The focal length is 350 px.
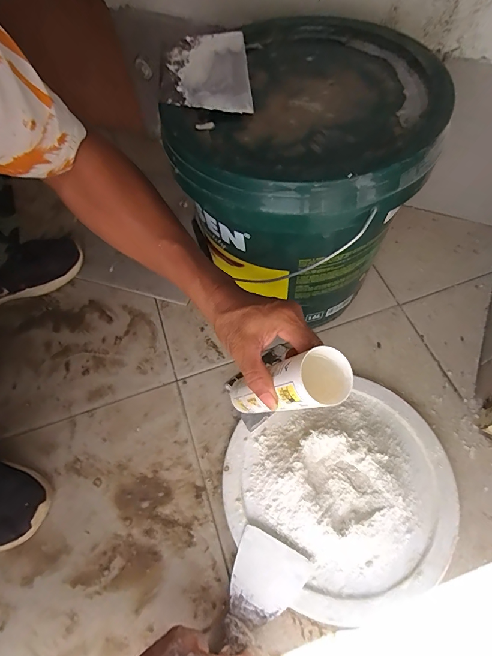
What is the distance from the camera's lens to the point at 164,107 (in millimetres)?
364

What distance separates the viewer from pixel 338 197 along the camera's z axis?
0.31 metres

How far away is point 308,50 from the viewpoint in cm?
42.8

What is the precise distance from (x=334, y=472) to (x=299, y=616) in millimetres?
169

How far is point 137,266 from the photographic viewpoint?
0.69m

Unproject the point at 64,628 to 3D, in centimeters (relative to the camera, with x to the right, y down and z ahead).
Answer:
(-22.5, 37.2, 43.6)

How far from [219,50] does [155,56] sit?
39.9 cm

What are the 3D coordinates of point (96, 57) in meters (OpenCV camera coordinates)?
(-0.323, -0.585, 0.761)

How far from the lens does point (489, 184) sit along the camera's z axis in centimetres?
65.1

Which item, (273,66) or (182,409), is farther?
(182,409)

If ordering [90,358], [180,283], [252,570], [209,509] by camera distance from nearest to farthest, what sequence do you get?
[180,283]
[252,570]
[209,509]
[90,358]

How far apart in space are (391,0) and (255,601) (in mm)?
804

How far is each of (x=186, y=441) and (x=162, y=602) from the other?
19.7 centimetres

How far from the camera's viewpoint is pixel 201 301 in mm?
367

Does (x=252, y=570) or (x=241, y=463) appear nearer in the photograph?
(x=252, y=570)

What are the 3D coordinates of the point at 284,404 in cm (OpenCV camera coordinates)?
(3.6, 7.1, 32.7)

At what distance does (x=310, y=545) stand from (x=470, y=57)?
70.4 centimetres

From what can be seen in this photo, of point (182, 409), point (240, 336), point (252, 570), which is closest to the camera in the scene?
point (240, 336)

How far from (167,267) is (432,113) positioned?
308 millimetres

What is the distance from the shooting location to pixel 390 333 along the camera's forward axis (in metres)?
0.60

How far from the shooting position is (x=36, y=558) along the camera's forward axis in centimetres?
47.3

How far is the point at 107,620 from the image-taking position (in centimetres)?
43.6
